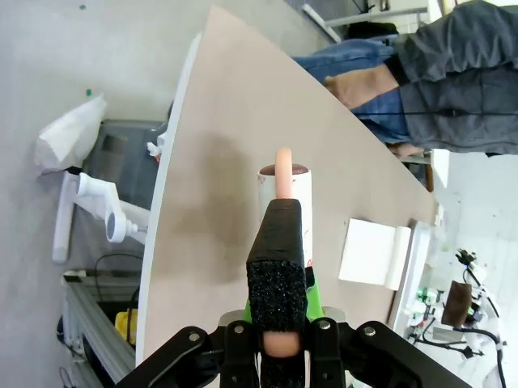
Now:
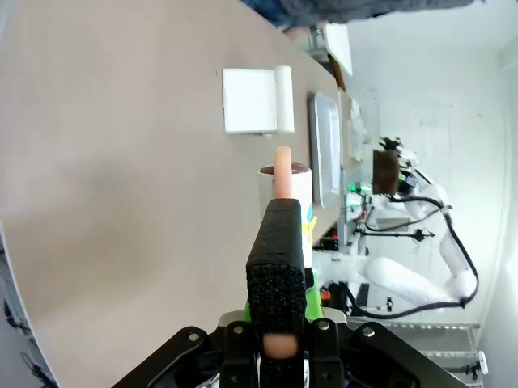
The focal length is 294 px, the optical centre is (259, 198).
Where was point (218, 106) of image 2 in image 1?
[339, 254]
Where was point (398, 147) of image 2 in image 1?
[472, 263]
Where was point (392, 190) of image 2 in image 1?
[459, 323]
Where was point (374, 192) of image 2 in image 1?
[441, 319]
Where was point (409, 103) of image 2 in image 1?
[491, 213]
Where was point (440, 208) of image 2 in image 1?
[496, 343]
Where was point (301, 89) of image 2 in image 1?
[405, 215]
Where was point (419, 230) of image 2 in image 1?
[469, 348]
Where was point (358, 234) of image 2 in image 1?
[412, 339]
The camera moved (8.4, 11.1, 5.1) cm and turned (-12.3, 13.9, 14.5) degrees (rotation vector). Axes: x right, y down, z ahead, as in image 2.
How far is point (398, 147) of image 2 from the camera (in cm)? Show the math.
Match in image 1: (472, 263)
Lens distortion: too large to triangulate
Depth by eye ≈ 221.2 cm
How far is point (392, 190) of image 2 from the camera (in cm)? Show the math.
Match in image 1: (459, 323)
Lens distortion: too large to triangulate
Depth by eye ≈ 97.4 cm
